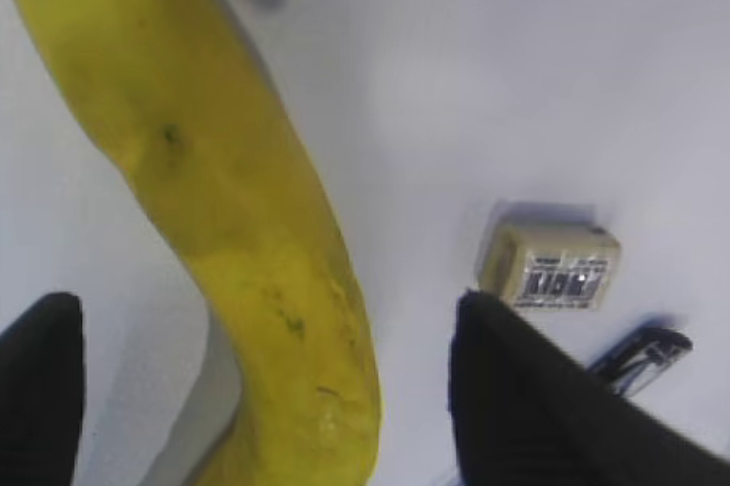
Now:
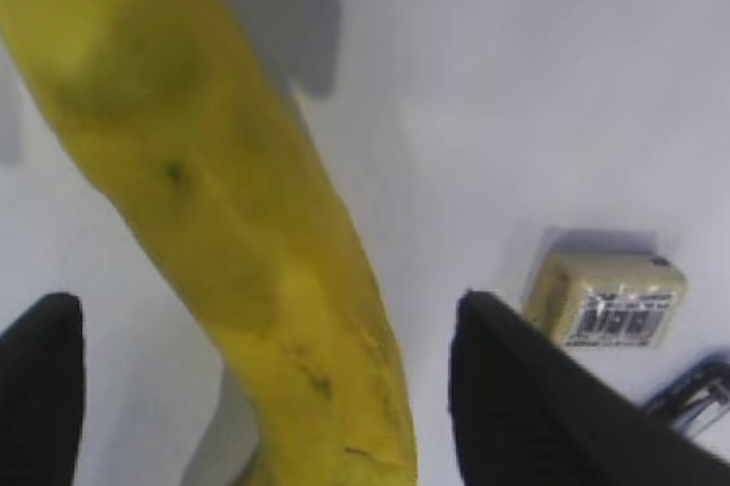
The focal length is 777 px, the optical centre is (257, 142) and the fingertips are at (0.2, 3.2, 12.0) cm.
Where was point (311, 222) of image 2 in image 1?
[287, 181]
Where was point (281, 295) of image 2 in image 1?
[261, 245]
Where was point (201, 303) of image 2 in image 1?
[190, 252]
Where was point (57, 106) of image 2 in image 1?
[70, 80]
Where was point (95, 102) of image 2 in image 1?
[104, 75]
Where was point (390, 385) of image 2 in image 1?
[355, 329]
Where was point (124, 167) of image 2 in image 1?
[126, 130]
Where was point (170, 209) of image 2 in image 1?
[164, 166]
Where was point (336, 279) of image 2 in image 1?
[308, 232]
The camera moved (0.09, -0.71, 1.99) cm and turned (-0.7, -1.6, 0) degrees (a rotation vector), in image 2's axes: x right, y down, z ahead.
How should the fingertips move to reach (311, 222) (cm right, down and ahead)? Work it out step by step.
Match in image 1: (287, 181)
Lens distortion: small
Corrected for the turn = (287, 181) rotated by (0.7, 1.6, 0) degrees = (309, 172)
Disparity in y = 172 - 222 = -50 px
Pixels from centre = 172 - 142 = 30 px
Depth = (focal length * move down - pixels from centre * move ahead) / disparity = (777 * (-0.71) - 30 * 1.99) / (-50) = (-551.67 - 59.7) / (-50) = -611.37 / (-50) = 12.2 cm
Right of the camera = (x - centre x) * depth / focal length = (311 - 257) * 12.2 / 777 = 0.8 cm
Down from the camera = (y - centre y) * depth / focal length = (222 - 142) * 12.2 / 777 = 1.3 cm
From the fingertips = (right, down, depth) - fingertips = (0.8, 1.3, 12.2) - (0.2, 3.2, 12.0) = (0.6, -1.9, 0.2) cm
If I closed now, would that point be between the fingertips? maybe
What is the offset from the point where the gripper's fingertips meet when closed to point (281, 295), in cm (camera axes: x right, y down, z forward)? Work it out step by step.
Match in image 1: (261, 245)
Lens distortion: small
Corrected for the turn = (261, 245) rotated by (0.7, 1.6, 0) degrees = (283, 235)
Disparity in y = 235 - 295 = -60 px
Pixels from centre = 235 - 142 = 93 px
Depth = (focal length * move down - pixels from centre * move ahead) / disparity = (777 * (-0.71) - 93 * 1.99) / (-60) = (-551.67 - 185.07) / (-60) = -736.74 / (-60) = 12.3 cm
Right of the camera = (x - centre x) * depth / focal length = (281 - 257) * 12.3 / 777 = 0.4 cm
Down from the camera = (y - centre y) * depth / focal length = (295 - 142) * 12.3 / 777 = 2.4 cm
From the fingertips = (right, down, depth) - fingertips = (0.4, 2.4, 12.3) - (0.2, 3.2, 12.0) = (0.2, -0.8, 0.3) cm
If I closed now, would that point be between the fingertips? maybe
